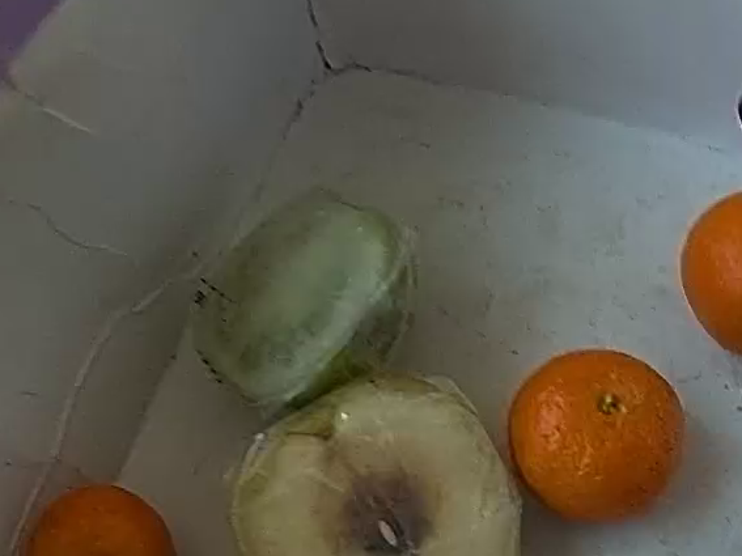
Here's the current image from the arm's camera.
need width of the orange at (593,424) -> 1.6 inches
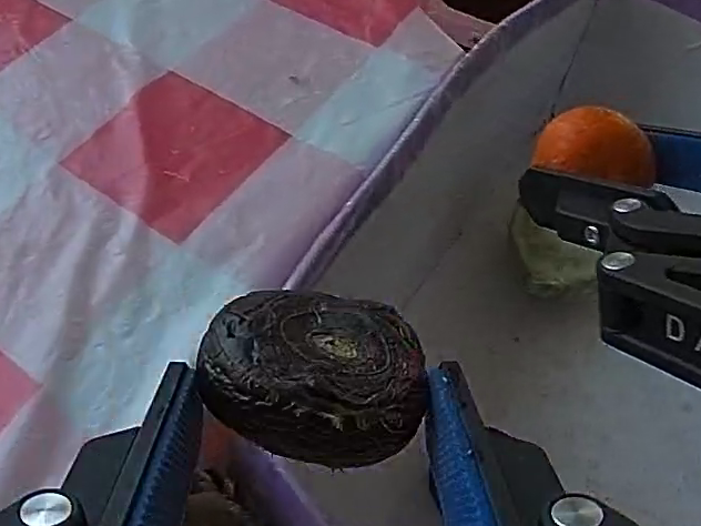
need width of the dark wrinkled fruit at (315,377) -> 1.5 inches
